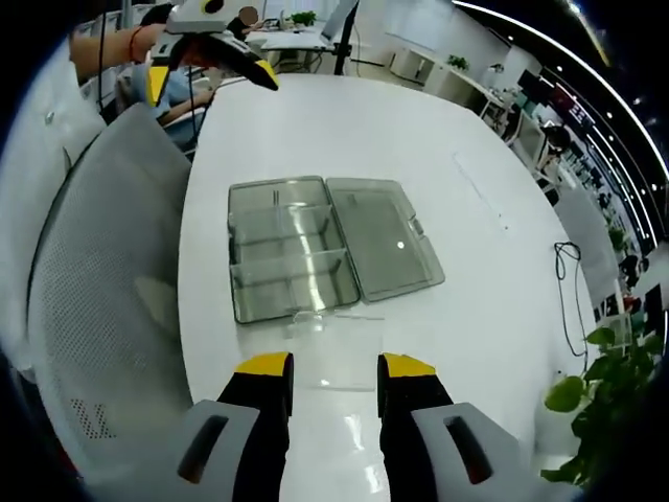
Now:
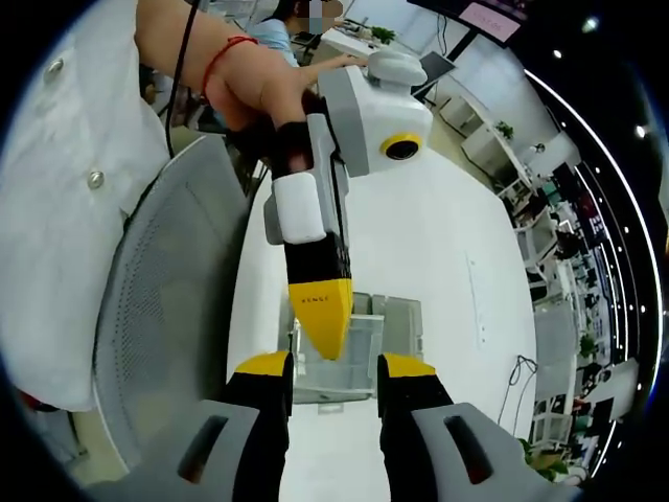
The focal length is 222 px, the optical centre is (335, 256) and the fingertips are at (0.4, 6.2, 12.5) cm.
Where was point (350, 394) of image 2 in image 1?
[336, 303]
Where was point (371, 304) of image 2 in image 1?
[328, 191]
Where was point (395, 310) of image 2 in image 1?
[371, 203]
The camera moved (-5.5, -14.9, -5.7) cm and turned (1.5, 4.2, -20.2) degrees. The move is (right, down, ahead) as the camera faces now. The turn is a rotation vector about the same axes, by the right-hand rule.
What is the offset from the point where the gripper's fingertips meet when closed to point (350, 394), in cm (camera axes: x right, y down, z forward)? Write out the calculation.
Match in image 1: (336, 303)
Lens distortion: too large to triangulate
Depth by eye ≈ 26.9 cm
Right of the camera ≈ 2.2 cm
Down from the camera ≈ 19.7 cm
Offset = (right, down, depth) − fingertips = (2.2, 19.7, 26.9) − (0.4, 6.2, 12.5) = (1.8, 13.5, 14.4) cm
If I closed now, would that point be between the fingertips? no
